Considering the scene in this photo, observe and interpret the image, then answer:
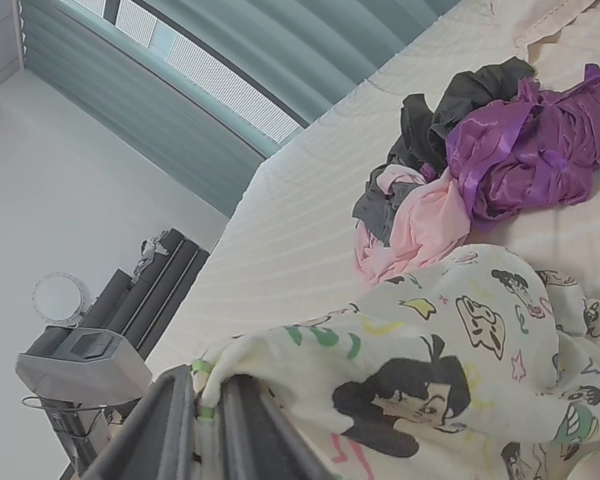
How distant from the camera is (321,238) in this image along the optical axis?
0.886 metres

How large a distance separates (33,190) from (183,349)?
2693 mm

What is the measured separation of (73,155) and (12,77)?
3.915 ft

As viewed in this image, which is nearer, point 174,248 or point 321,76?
point 321,76

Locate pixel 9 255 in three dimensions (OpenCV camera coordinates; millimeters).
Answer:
(-2702, 232, 2264)

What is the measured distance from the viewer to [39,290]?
2390 millimetres

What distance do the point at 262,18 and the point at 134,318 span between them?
2571 millimetres

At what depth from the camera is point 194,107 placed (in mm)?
2200

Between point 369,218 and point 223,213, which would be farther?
point 223,213

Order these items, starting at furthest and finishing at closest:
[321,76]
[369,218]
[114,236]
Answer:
[114,236], [321,76], [369,218]

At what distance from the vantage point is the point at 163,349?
130.9 cm

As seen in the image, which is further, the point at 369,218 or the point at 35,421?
the point at 35,421

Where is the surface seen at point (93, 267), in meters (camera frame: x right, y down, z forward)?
(-1.976, 0.318, 2.726)

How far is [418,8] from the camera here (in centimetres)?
128.9

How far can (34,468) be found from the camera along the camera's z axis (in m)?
2.032

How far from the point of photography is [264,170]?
1.902 m

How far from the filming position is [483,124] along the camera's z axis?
1.507ft

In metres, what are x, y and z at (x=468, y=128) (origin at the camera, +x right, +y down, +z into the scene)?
(0.265, -0.159, 0.476)

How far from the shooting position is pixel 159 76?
6.640 feet

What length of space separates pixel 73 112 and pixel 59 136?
0.315 metres

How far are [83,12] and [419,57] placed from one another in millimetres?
2343

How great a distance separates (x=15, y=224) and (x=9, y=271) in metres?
0.472

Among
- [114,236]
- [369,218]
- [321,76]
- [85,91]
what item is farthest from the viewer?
[114,236]
